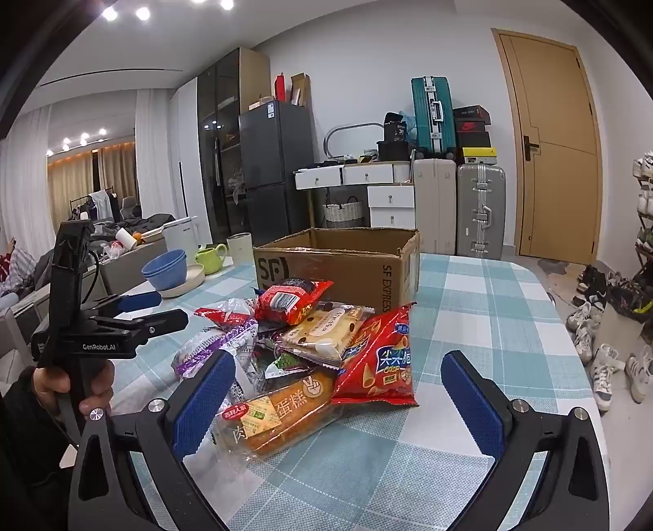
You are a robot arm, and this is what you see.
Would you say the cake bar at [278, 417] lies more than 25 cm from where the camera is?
no
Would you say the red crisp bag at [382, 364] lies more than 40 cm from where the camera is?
no
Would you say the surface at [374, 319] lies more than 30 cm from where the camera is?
no
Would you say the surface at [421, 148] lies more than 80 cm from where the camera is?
yes
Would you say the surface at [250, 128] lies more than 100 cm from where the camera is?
yes
